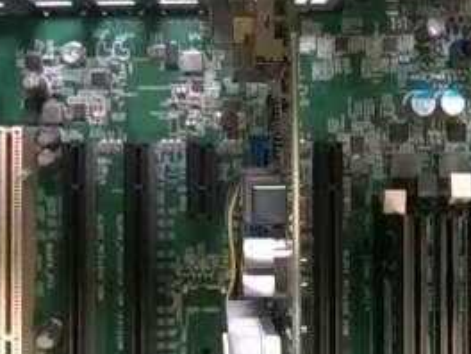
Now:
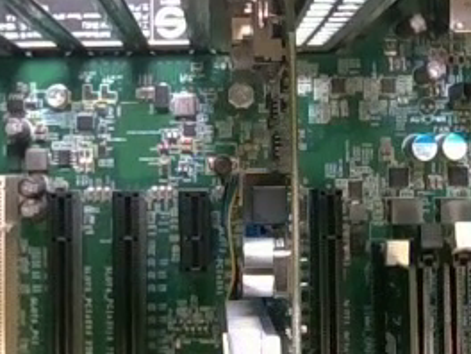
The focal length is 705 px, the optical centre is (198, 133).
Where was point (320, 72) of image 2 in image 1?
[324, 31]
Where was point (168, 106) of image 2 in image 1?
[177, 63]
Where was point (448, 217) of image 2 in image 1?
[446, 171]
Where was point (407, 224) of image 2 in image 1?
[406, 176]
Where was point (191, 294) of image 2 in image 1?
[198, 241]
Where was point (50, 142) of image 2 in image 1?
[66, 96]
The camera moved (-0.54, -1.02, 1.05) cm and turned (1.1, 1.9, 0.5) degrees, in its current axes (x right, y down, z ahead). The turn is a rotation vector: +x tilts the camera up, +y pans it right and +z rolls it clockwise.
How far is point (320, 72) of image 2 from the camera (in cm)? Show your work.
In image 1: (324, 31)
Lens distortion: small
With the camera's turn undone = (324, 31) rotated by (-1.1, -1.9, -0.5) degrees = (299, 44)
Shift in y = 44 - 72 = -28 px
Pixels from centre = 44 - 133 = -89 px
Depth = (focal length * move down - pixels from centre * move ahead) / shift = (705 * (-1.02) - (-89) * 1.05) / (-28) = (-719.1 - (-93.45)) / (-28) = -625.65 / (-28) = 22.3 cm
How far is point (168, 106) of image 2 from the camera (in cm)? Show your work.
In image 1: (177, 63)
Lens distortion: small
With the camera's turn undone = (177, 63) rotated by (-1.1, -1.9, -0.5) degrees = (153, 77)
Shift in y = 77 - 106 = -29 px
Pixels from centre = 77 - 133 = -56 px
Depth = (focal length * move down - pixels from centre * move ahead) / shift = (705 * (-1.02) - (-56) * 1.05) / (-29) = (-719.1 - (-58.8)) / (-29) = -660.3 / (-29) = 22.8 cm
